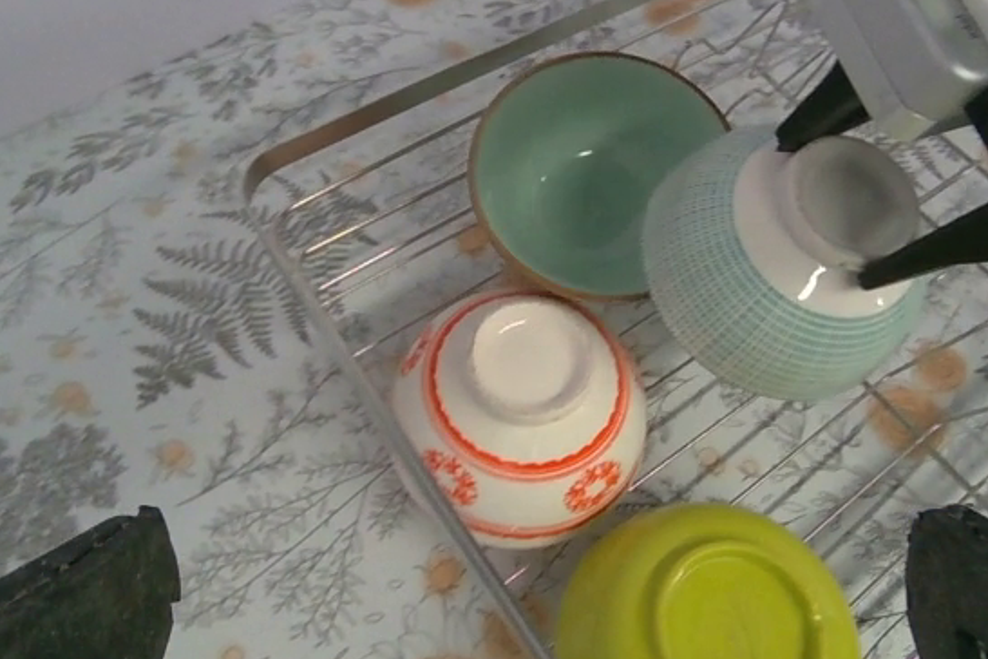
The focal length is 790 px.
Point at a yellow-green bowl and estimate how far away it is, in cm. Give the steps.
Location: (706, 618)
Edge pixels: (561, 605), (845, 605)
Apparent size = 845 - 561 = 284 px
Physical size ≈ 10.2 cm
Depth = focal length × physical size / apparent size = 790 × 10.2 / 284 = 28.4 cm
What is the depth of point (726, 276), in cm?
27.2
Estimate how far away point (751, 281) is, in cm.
26.7
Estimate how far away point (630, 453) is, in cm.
31.4
